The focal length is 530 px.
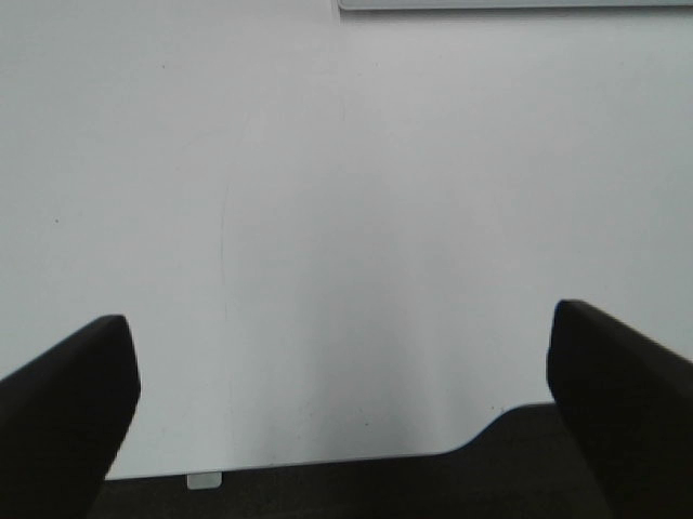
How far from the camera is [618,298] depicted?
36.1 cm

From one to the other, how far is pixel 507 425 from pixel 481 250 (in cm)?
11.4

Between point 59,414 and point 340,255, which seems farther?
point 340,255

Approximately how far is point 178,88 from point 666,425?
15.52 inches

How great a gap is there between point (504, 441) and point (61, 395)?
0.29m

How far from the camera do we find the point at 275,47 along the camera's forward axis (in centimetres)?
42.9

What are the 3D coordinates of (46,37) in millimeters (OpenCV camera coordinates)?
(-232, -154, 419)

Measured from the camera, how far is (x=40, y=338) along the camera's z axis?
1.080 feet

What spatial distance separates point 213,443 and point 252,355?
54 mm

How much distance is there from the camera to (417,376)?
1.091 ft

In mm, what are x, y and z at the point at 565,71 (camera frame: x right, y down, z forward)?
(178, -132, 434)

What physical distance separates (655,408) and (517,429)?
257 mm

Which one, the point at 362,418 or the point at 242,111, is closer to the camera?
the point at 362,418

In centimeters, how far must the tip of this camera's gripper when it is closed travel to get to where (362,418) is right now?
21.5

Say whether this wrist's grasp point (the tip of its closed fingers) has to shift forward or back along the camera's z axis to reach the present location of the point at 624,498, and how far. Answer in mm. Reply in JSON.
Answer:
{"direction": "back", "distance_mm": 23}

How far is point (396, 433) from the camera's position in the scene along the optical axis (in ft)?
1.05

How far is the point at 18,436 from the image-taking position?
0.08 metres

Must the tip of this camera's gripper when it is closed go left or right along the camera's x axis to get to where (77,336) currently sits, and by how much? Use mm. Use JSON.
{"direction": "left", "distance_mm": 51}

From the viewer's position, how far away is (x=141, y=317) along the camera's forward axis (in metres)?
0.34

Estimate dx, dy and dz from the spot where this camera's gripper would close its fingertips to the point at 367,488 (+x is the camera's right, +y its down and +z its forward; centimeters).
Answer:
(1.3, 11.2, 18.6)

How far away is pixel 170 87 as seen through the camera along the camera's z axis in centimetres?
40.8

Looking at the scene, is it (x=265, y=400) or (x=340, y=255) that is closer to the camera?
(x=265, y=400)

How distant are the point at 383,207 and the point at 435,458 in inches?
6.54

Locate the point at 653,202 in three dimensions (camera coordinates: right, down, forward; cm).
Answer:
(22.4, -2.4, 39.1)

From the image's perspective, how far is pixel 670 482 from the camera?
0.278 ft

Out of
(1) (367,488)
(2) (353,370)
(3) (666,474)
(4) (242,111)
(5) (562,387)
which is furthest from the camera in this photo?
(4) (242,111)

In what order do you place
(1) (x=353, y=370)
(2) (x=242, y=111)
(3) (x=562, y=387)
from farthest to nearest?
(2) (x=242, y=111)
(1) (x=353, y=370)
(3) (x=562, y=387)
